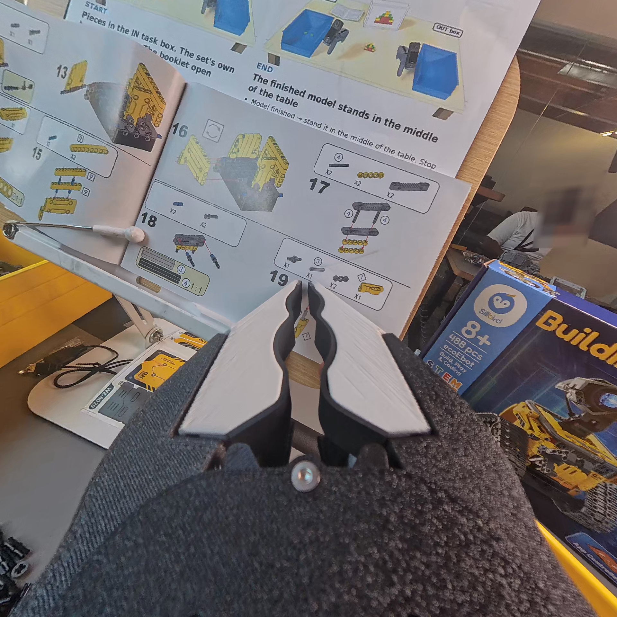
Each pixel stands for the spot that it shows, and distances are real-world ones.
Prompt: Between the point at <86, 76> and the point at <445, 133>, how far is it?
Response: about 21.5 centimeters

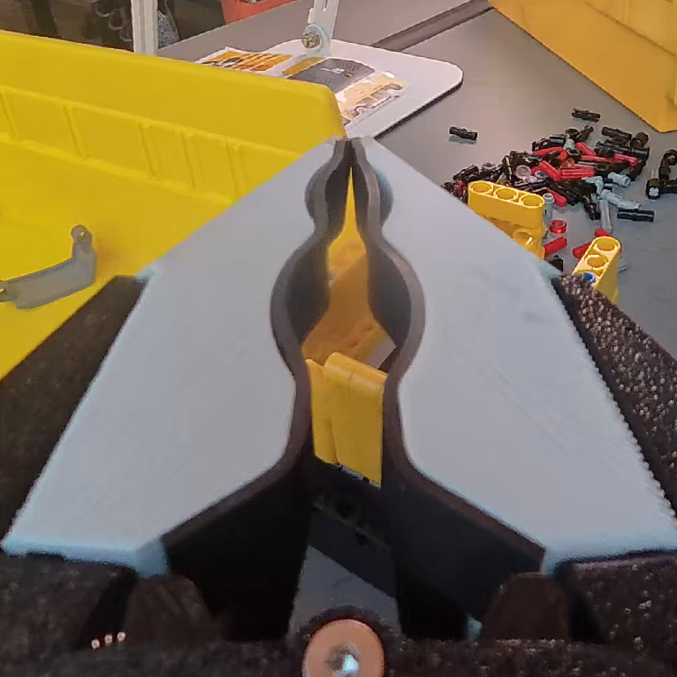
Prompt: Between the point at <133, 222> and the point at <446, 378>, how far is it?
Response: about 25.9 centimeters

